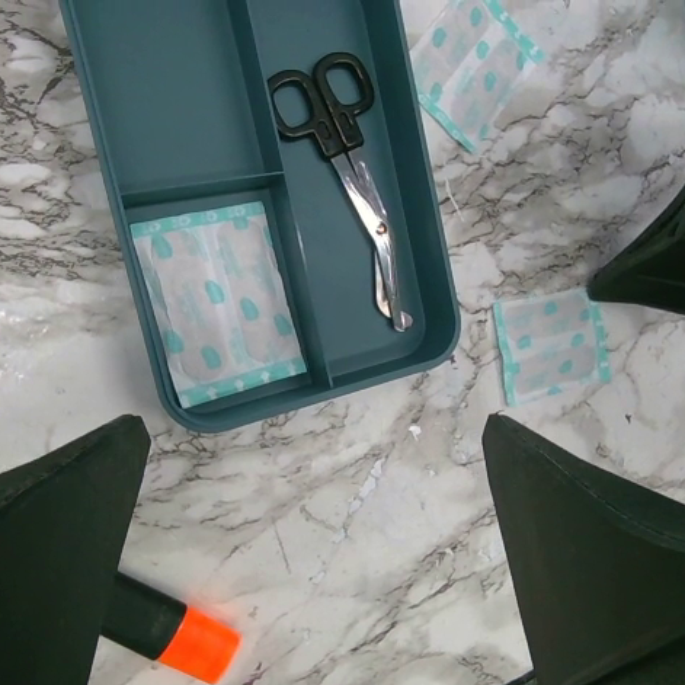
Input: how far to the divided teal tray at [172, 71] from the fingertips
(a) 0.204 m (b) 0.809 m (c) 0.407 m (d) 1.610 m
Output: a
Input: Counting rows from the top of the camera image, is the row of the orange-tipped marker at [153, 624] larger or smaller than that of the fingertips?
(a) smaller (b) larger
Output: b
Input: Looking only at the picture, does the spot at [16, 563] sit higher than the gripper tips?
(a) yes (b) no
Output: b
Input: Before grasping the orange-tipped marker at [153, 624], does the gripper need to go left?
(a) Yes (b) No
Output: a
